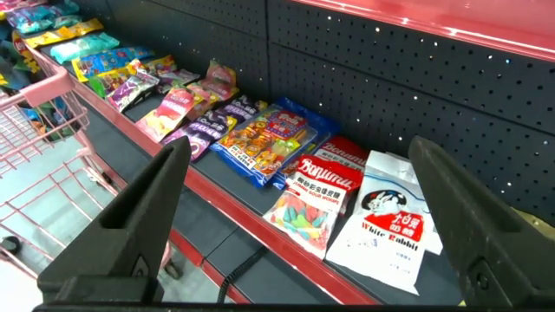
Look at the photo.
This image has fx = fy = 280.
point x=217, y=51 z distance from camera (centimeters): 80.7
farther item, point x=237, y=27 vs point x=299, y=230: point x=237, y=27
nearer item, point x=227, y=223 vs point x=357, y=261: point x=357, y=261
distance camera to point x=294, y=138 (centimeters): 63.0
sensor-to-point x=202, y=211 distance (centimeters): 100.3
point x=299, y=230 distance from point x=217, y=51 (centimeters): 56.7
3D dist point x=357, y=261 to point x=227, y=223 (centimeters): 59.3
